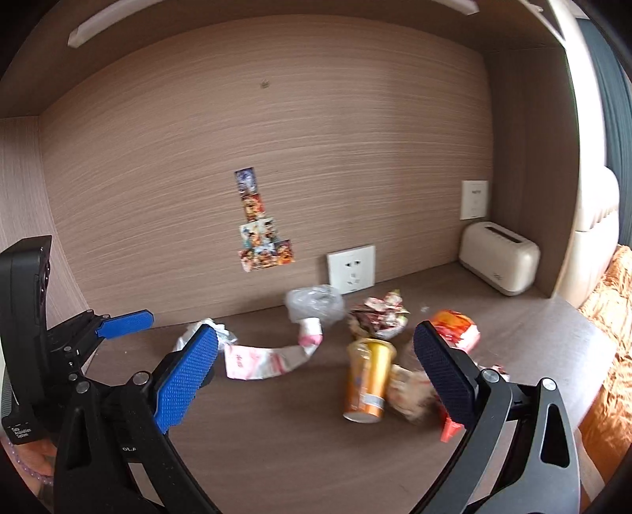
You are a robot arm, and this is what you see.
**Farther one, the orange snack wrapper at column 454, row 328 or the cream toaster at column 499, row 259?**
cream toaster

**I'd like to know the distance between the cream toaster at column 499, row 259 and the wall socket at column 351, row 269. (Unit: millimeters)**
286

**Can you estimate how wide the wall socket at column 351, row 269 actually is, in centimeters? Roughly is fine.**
9

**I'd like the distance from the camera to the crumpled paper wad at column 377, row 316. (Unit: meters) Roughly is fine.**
0.31

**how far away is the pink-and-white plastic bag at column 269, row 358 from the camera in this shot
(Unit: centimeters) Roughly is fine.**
31

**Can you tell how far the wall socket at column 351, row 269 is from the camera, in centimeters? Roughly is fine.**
42

